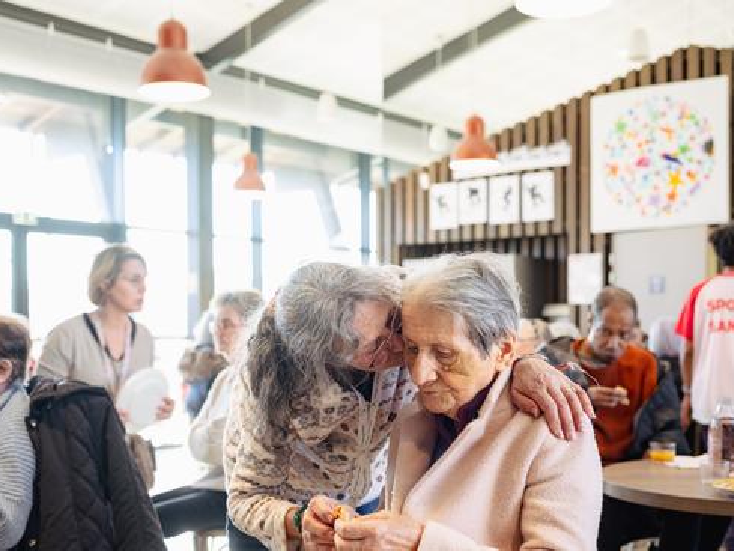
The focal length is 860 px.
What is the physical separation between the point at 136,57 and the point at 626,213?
5.20 meters

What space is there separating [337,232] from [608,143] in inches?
186

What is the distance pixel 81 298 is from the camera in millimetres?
9494

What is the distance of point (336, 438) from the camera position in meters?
2.02

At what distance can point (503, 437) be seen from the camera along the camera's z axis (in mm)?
1521

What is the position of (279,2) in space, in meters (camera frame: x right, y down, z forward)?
(-0.91, -2.83, 8.92)

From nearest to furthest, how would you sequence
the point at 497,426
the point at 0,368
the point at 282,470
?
the point at 497,426 → the point at 282,470 → the point at 0,368

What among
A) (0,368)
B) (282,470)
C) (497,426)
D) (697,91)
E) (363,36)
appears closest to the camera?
(497,426)

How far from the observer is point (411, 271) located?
1806 millimetres

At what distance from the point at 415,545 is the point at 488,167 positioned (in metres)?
5.82

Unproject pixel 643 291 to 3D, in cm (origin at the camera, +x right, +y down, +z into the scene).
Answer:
(268, 15, 839)

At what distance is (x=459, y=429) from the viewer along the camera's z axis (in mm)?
1667

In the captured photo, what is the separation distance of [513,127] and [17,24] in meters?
5.21

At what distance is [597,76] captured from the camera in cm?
1122

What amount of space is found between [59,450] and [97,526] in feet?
0.77

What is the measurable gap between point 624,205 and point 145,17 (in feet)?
17.2

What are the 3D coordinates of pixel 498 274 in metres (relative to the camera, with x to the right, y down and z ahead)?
(0.25, 0.00, 1.63)

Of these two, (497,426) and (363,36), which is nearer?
(497,426)

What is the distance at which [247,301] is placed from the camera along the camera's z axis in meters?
3.93

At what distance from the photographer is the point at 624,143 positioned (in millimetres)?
8753

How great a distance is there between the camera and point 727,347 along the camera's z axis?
14.9 ft

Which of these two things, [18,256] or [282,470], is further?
[18,256]
